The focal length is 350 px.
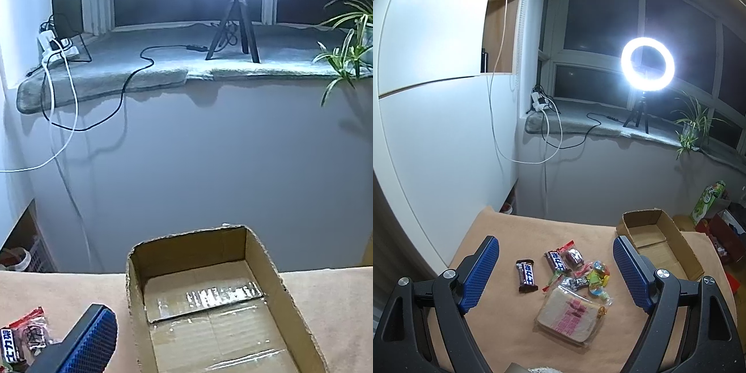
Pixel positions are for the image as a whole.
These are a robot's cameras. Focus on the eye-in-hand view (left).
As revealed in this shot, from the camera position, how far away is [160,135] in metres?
0.803

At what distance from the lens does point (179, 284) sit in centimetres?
46.0

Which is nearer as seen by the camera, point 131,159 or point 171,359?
point 171,359

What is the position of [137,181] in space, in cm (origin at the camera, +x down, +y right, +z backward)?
(-1.3, -12.4, -87.5)

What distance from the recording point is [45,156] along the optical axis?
85.9cm

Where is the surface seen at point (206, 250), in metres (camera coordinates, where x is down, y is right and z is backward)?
(0.087, 0.026, -0.474)

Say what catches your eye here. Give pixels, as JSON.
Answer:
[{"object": "cardboard box", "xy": [155, 366]}]

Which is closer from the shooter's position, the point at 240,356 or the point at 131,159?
the point at 240,356

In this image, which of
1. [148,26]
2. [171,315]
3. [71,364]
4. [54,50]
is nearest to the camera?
[71,364]

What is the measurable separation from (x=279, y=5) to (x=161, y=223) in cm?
100.6

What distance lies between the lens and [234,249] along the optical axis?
47.8cm

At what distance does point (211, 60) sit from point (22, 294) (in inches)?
24.08

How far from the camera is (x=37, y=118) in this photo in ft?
2.635

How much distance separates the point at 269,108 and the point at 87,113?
416 millimetres

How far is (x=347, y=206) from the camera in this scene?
2.809ft

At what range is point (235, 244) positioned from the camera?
0.475 meters

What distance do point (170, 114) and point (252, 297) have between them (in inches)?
18.65

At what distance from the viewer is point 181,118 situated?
777 millimetres
